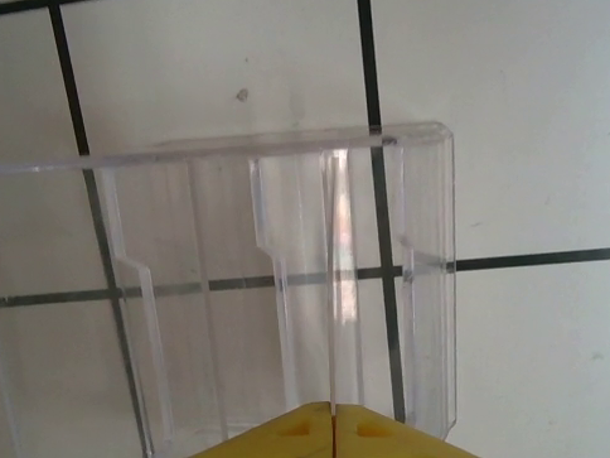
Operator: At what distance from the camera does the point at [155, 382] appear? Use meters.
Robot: That's 0.19 meters.
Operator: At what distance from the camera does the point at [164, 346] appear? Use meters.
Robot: That's 0.18 meters.
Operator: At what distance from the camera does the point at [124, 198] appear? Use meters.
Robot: That's 0.18 meters.
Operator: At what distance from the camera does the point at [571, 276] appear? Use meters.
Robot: That's 0.16 meters.
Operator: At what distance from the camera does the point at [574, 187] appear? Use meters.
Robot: That's 0.15 meters.
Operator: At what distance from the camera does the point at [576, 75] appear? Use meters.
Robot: That's 0.15 meters.
